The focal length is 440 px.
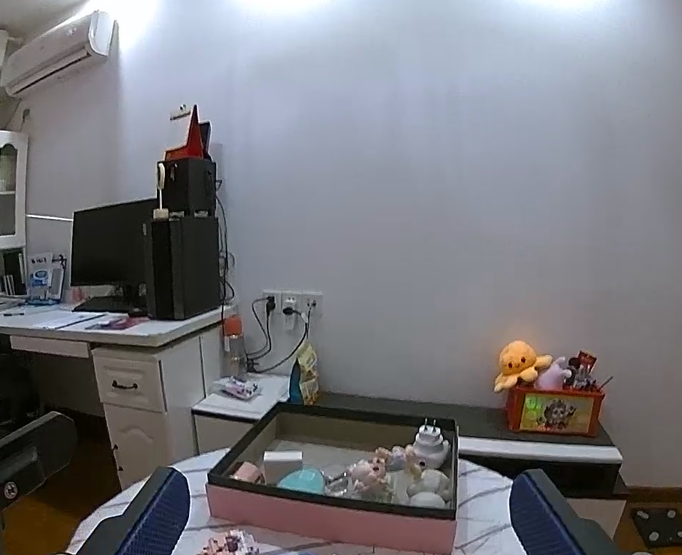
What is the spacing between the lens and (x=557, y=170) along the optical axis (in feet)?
4.55

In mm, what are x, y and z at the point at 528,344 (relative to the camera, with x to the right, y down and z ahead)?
(668, 220, 1449)

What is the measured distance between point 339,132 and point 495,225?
649mm

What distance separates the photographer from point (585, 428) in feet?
4.00

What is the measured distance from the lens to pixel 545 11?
1344 mm

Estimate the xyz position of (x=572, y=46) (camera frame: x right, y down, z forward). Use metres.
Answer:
(0.847, -0.914, 1.331)

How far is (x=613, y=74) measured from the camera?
129.8 cm

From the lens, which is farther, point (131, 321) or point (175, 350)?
point (131, 321)

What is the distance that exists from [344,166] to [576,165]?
2.732 ft

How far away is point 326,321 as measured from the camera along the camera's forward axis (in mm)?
1632

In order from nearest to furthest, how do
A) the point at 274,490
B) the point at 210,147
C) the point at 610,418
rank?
the point at 274,490, the point at 610,418, the point at 210,147

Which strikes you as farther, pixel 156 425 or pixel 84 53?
pixel 84 53

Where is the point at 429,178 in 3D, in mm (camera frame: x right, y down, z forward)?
(304, -352, 1503)

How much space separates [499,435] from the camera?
126.1 centimetres

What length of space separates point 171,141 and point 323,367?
103.3 cm

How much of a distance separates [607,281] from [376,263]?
33.21 inches

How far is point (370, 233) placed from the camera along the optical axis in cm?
156.7

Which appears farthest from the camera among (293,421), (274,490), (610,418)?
(610,418)

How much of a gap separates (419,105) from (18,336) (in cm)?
174.9

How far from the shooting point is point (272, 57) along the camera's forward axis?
5.309 feet

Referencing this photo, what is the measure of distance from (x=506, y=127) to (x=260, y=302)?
112.1cm

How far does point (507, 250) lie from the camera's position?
1.45m

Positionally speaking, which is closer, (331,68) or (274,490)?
(274,490)
